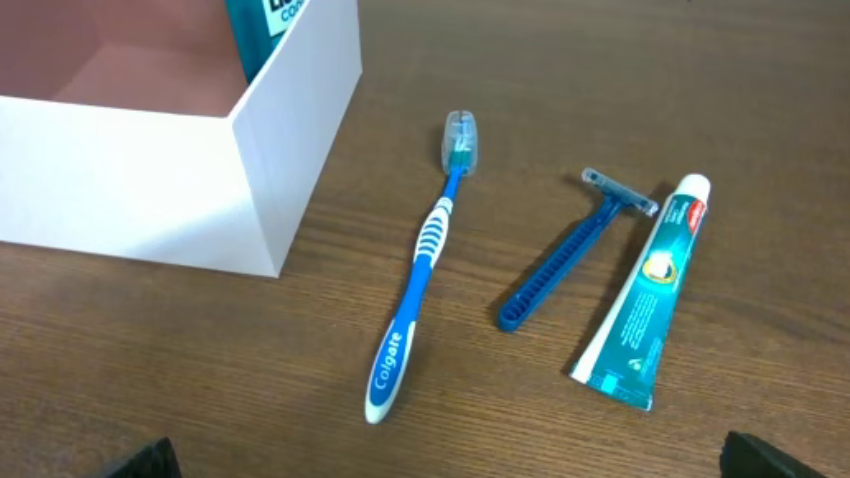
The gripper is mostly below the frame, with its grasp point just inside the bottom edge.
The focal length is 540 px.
Query: fingertip offset to the toothbrush at (x=462, y=131) in gripper frame?
Result: right by 0.013 m; up by 0.017 m; forward by 0.241 m
Query: What lateral offset do the fingertips have to make up to be aligned with the blue-and-white toothpaste tube at (x=615, y=366)?
Result: right by 0.077 m
Query: lateral delta fingertips to the blue razor at (x=623, y=198)
Result: right by 0.100 m
